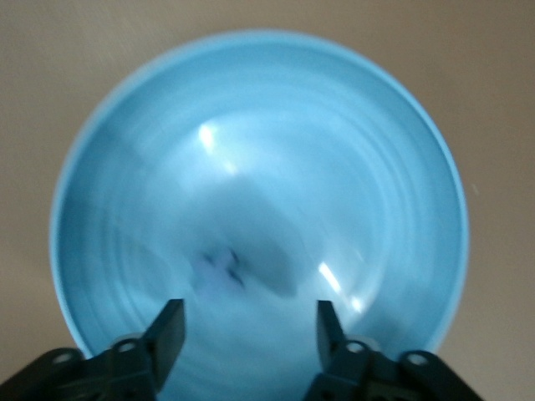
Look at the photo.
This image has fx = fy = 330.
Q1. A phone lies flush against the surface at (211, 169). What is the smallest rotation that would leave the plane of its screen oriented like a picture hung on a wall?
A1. 89 degrees

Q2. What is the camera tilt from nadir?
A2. 7 degrees

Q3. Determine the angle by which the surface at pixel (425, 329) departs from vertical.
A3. 56 degrees

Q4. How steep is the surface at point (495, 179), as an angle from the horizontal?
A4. 0 degrees

